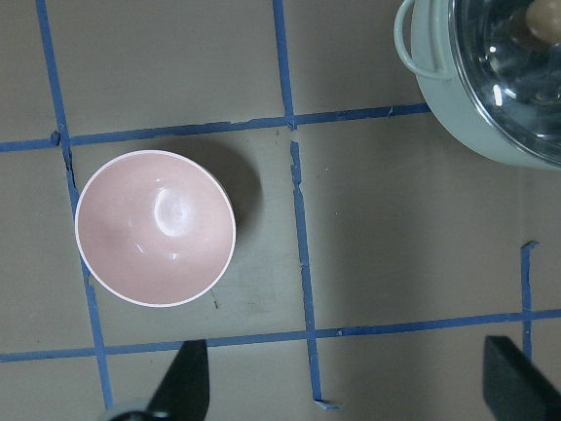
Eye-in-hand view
- the lid seen at (535, 57) left-right relation to gripper: Right.
- Fingers up or down in cam image for the lid seen at (535, 57): Up.
- gripper advance to level with the lid seen at (535, 57): 10.3 inches.
